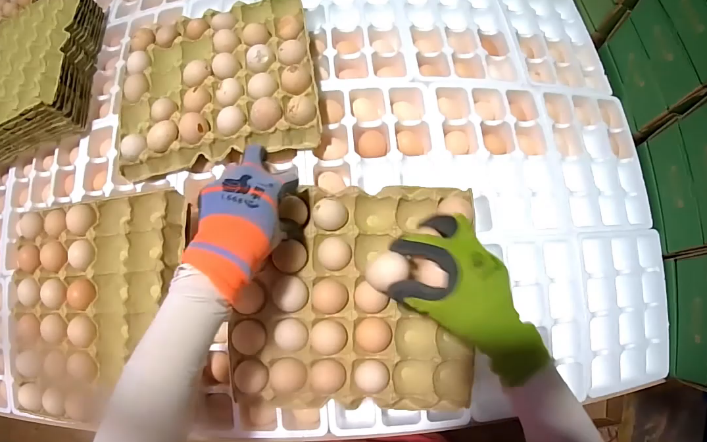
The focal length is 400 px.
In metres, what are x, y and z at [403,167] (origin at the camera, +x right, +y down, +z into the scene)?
(0.069, -0.074, 0.554)

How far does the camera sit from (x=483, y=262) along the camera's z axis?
0.35m

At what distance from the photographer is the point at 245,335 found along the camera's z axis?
446 millimetres

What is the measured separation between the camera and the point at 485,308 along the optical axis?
33.3cm

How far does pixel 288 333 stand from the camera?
447 millimetres

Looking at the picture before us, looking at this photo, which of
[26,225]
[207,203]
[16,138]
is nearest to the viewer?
[207,203]

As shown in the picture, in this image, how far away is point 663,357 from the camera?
477mm

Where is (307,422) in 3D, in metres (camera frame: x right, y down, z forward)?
(-0.059, 0.262, 0.476)

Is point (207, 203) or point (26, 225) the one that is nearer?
point (207, 203)

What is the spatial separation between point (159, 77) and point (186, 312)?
1.350ft

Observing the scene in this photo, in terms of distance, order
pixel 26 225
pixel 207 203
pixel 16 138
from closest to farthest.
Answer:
pixel 207 203 < pixel 26 225 < pixel 16 138

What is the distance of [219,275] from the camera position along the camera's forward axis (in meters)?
0.33

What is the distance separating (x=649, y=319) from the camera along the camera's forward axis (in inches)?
19.44

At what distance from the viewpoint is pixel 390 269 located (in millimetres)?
402

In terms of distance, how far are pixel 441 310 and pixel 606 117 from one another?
0.52 meters

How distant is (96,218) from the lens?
1.435 ft

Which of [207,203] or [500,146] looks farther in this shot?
[500,146]

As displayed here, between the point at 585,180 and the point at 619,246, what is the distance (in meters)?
0.11

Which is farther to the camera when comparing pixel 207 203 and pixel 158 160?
pixel 158 160

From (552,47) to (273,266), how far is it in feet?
2.01

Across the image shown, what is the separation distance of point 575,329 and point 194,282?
49.0 centimetres

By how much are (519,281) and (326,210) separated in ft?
0.89

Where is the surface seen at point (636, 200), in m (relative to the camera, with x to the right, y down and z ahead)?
(0.460, -0.050, 0.540)
